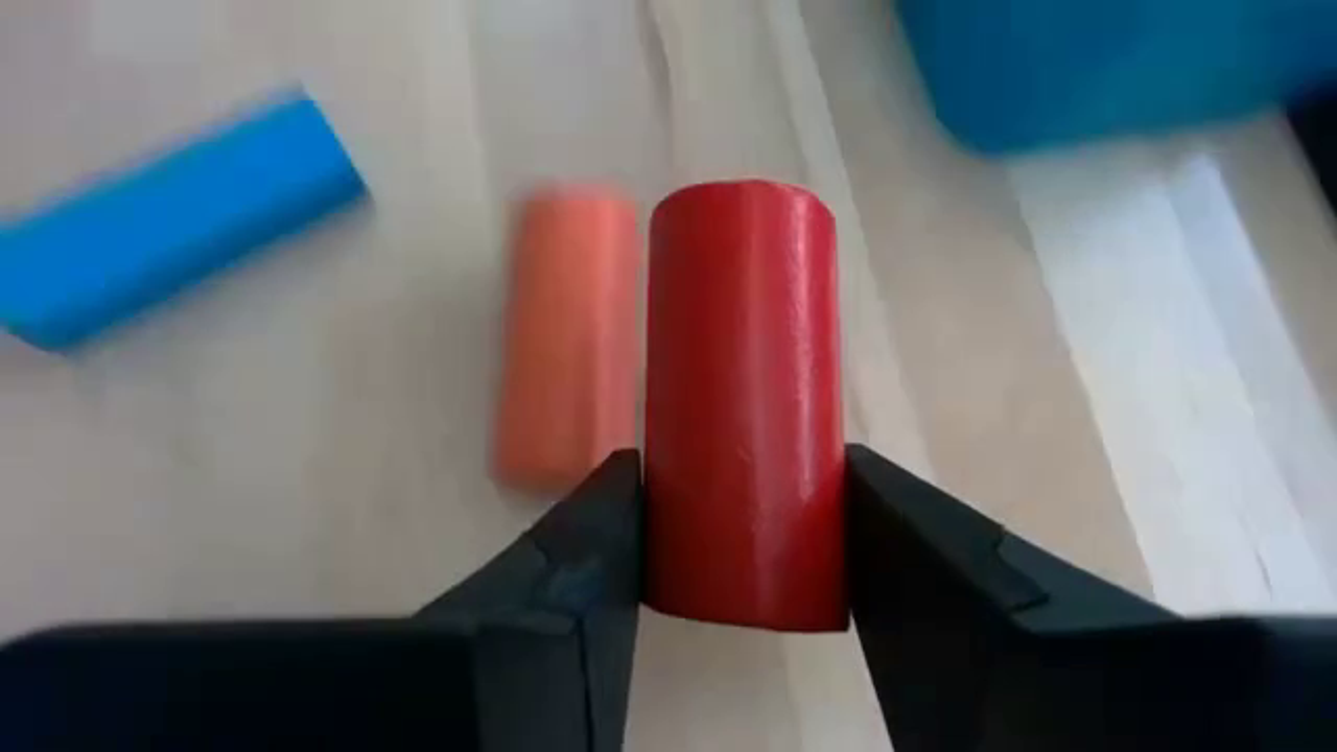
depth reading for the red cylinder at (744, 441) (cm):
9
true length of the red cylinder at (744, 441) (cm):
6
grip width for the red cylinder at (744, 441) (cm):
3
